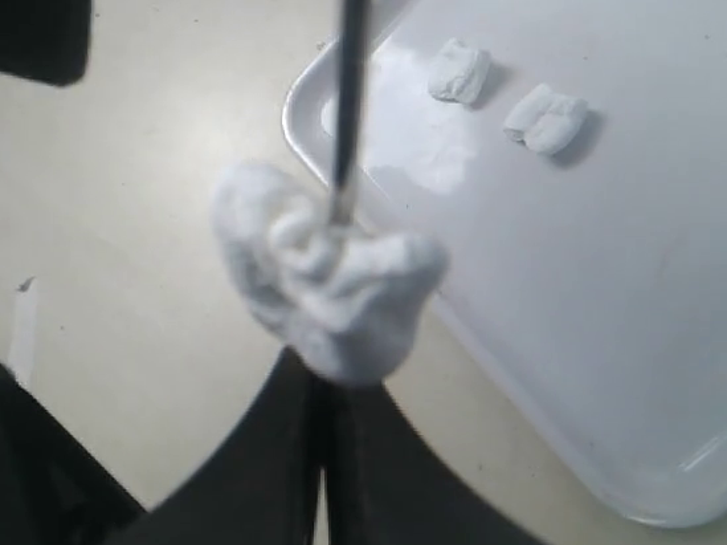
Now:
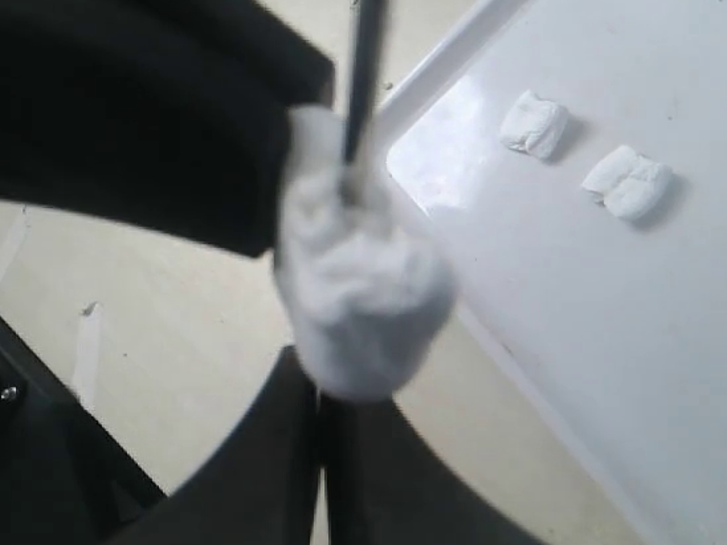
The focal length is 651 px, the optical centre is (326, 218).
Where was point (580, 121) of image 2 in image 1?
[503, 67]
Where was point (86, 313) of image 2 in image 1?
[23, 289]
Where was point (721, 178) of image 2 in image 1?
[633, 111]
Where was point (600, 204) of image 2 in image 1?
[521, 142]
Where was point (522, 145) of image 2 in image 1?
[449, 92]
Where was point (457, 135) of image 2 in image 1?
[388, 89]
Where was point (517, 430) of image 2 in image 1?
[447, 368]
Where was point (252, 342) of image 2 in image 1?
[189, 304]
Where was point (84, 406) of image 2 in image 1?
[19, 382]
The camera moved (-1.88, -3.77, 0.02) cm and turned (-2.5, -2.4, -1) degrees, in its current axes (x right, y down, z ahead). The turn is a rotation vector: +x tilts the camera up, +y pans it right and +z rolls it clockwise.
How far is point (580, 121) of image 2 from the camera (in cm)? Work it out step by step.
Match in image 1: (503, 67)
Lens distortion: small
Corrected for the turn = (503, 67) rotated by (2.5, 2.4, 1) degrees = (538, 38)
Parallax in y = 38 - 121 = -83 px
Pixels from centre = 38 - 218 = -180 px
Depth = (focal length * move down - pixels from centre * move ahead) / parallax = (651 * (-3.77) - (-180) * 0.02) / (-83) = (-2454.27 - (-3.6)) / (-83) = -2450.67 / (-83) = 29.5 cm
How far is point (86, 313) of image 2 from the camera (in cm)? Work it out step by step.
Match in image 1: (23, 289)
Lens distortion: small
Corrected for the turn = (23, 289) rotated by (2.5, 2.4, 1) degrees = (56, 254)
Parallax in y = 254 - 313 = -59 px
Pixels from centre = 254 - 218 = 36 px
Depth = (focal length * move down - pixels from centre * move ahead) / parallax = (651 * (-3.77) - 36 * 0.02) / (-59) = (-2454.27 - 0.72) / (-59) = -2454.99 / (-59) = 41.6 cm
